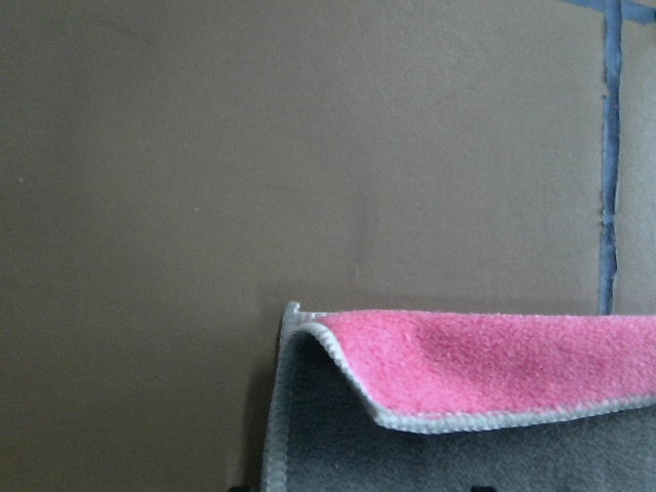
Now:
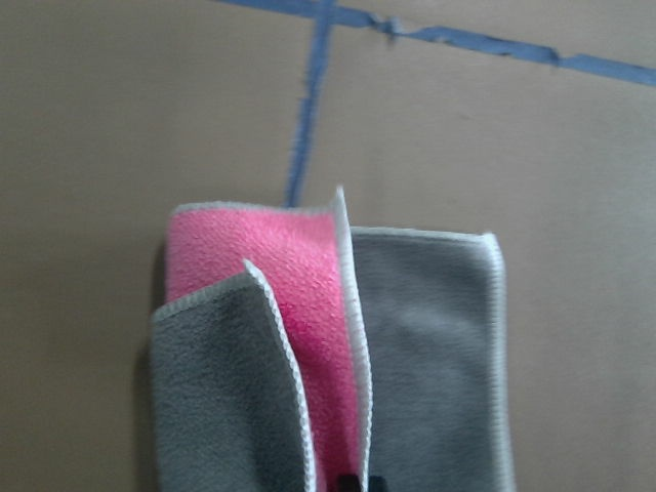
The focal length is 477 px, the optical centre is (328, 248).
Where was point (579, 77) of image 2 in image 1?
out of view
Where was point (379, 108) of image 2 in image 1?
out of view
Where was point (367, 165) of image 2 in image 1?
out of view
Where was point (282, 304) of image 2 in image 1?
out of view
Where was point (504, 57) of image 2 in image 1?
out of view
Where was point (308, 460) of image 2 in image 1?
out of view
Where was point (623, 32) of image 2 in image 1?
out of view
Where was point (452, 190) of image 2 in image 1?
out of view
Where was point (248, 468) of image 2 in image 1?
out of view
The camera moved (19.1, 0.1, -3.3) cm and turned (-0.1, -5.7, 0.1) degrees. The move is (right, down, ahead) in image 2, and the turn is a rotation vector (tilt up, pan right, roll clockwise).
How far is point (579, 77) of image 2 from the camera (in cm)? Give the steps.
In image 1: out of view, so can't triangulate
Depth by eye ≈ 25.8 cm
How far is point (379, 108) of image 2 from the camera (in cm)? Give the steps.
In image 1: out of view, so can't triangulate
Depth by eye ≈ 24.5 cm
